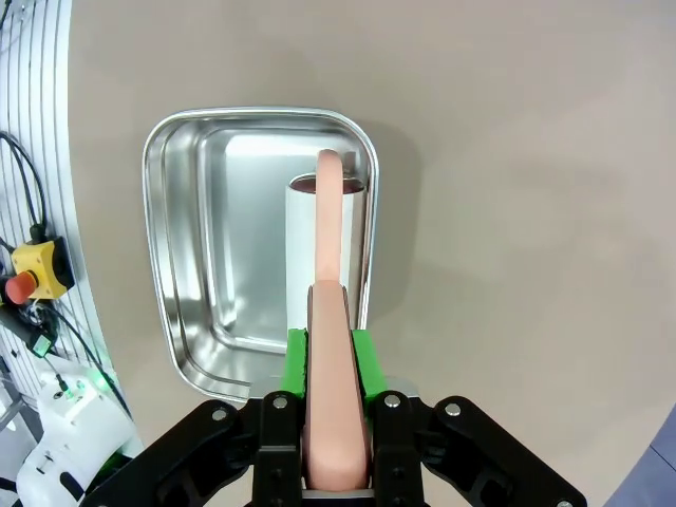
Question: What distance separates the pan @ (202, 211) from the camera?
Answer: 9.8 inches

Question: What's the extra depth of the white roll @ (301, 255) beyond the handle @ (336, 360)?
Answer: 3.1 inches

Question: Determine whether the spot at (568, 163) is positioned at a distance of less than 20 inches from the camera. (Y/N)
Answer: Y

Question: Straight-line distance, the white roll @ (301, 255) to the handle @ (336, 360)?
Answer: 3.5 inches

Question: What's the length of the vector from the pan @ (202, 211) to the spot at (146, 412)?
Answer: 9.7 inches

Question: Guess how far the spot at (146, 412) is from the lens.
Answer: 13.7 inches

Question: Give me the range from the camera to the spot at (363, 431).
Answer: 4.0 inches

